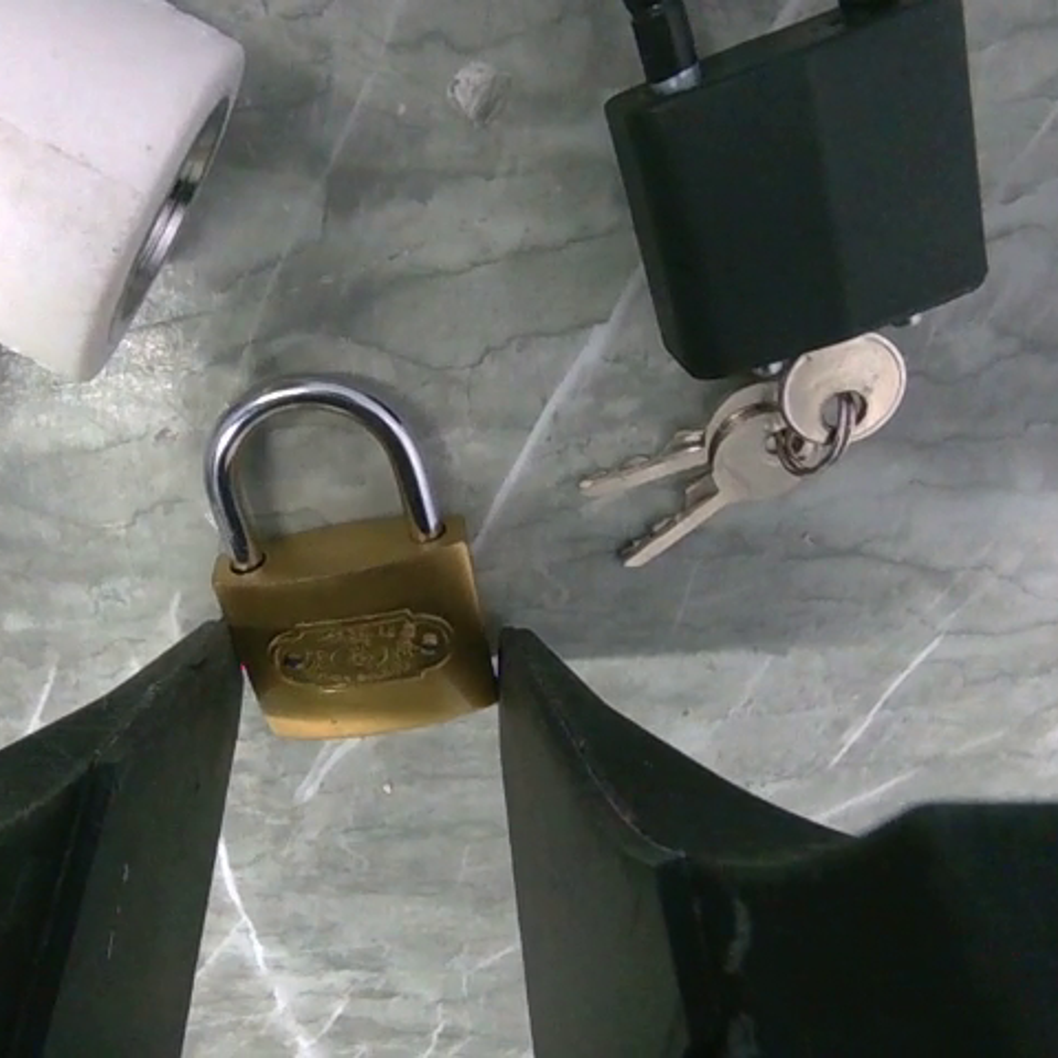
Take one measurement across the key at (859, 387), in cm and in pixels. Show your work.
Real size ~ 1.5 cm
Opposite edges: (784, 412), (903, 374)
Size in pixels = sqrt((903 - 784)**2 + (412 - 374)**2) = 125 px
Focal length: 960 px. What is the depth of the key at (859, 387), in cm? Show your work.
Depth = focal length * real size / size in pixels = 960 * 1.5 / 125 = 11.5 cm
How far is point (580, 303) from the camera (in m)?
0.123
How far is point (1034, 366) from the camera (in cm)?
12.7
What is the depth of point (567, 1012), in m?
0.080
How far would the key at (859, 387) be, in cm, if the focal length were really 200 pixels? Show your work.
Depth = focal length * real size / size in pixels = 200 * 1.5 / 125 = 2.4 cm
